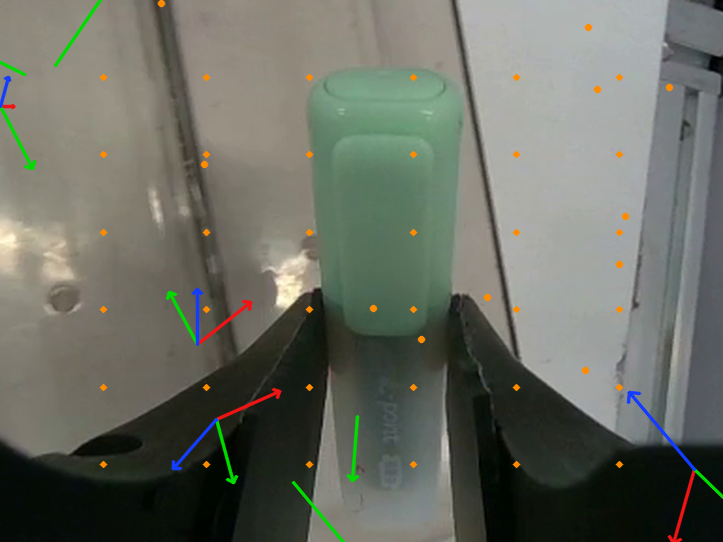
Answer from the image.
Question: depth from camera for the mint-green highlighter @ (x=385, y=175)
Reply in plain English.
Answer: Maybe 4.5 inches.

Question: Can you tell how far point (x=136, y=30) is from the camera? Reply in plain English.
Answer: Its depth is about 9.1 inches.

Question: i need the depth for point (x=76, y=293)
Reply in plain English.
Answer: It's about 9.1 inches away.

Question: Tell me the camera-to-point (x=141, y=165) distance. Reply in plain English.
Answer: Roughly 9.2 inches.

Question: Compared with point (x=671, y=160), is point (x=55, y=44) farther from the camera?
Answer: No.

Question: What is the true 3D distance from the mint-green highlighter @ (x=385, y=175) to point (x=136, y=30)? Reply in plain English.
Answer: Just about 5.9 inches.

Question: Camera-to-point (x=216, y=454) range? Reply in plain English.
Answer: Estimated at 2.9 inches.

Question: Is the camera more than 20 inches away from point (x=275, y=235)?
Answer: No.

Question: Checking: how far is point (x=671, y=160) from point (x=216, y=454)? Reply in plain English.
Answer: It's about 11.5 inches.

